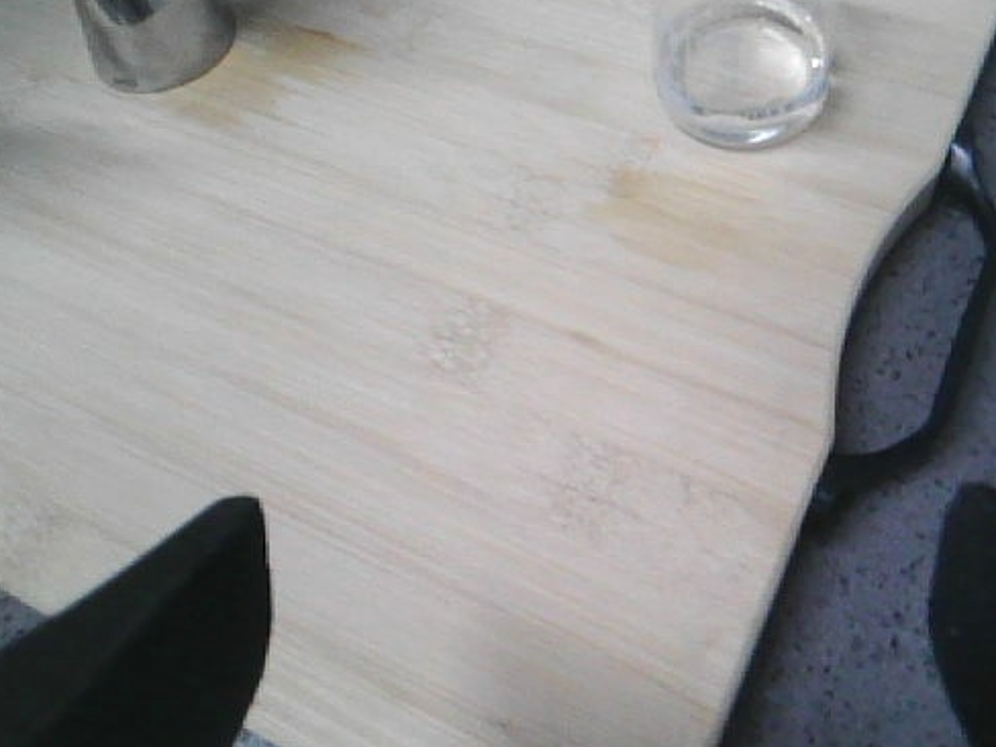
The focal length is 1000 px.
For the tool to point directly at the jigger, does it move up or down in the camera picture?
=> Up.
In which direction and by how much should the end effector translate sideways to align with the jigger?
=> 4.7 inches left.
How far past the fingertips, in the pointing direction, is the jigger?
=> Around 6.9 inches.
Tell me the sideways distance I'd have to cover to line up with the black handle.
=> 1.9 inches right.
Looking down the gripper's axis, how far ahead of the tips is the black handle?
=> Around 3.2 inches.
